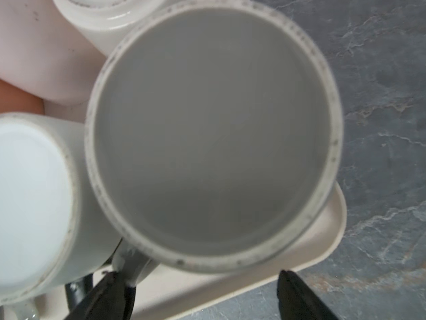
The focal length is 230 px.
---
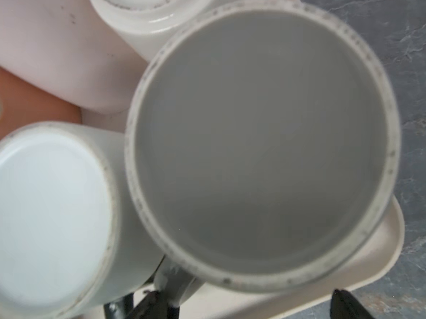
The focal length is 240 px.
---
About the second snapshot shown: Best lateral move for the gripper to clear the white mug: right.
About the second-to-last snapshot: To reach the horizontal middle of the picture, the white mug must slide right.
